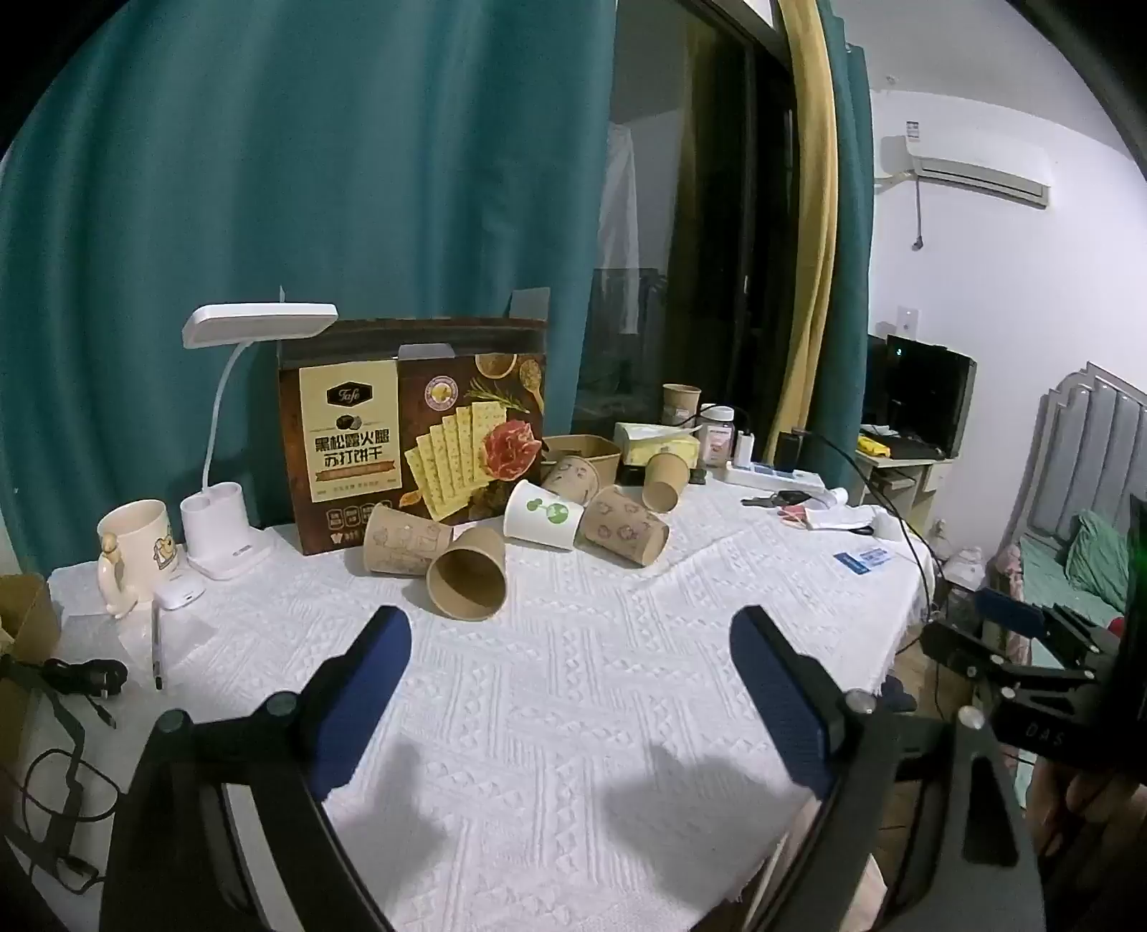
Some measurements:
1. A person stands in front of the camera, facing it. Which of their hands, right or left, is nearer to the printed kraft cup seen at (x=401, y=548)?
right
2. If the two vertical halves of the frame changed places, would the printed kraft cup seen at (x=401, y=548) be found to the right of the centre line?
yes
